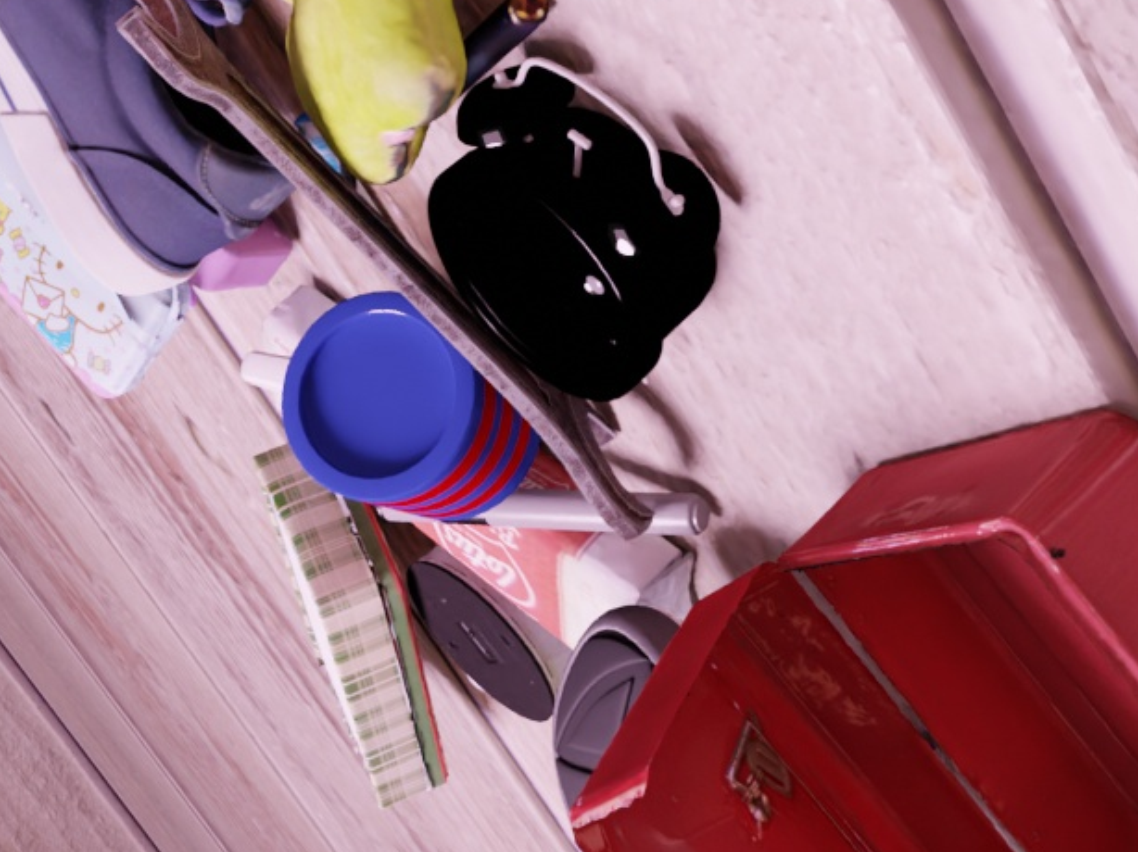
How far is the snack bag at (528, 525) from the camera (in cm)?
72.3
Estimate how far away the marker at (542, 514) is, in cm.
65.0
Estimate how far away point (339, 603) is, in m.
0.867
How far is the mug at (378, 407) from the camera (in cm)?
63.6
